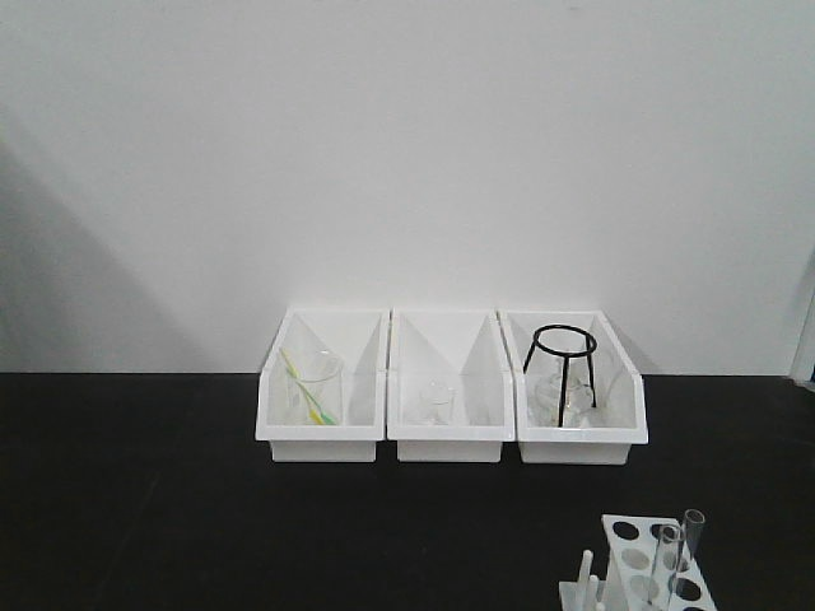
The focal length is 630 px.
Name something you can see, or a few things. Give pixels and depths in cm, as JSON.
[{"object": "large clear glass beaker", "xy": [312, 378], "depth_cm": 95.7}, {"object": "yellow green stirring stick", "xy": [316, 414], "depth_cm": 87.2}, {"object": "small clear glass beaker", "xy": [438, 383], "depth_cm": 95.6}]
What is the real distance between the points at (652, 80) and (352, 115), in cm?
39.1
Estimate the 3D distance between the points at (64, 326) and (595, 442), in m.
0.79
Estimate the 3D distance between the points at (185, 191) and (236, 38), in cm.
21.7
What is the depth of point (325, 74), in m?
0.81
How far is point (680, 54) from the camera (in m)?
0.79
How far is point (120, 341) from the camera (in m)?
0.97
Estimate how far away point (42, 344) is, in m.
0.96
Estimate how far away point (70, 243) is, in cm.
90.0
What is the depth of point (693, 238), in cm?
90.2
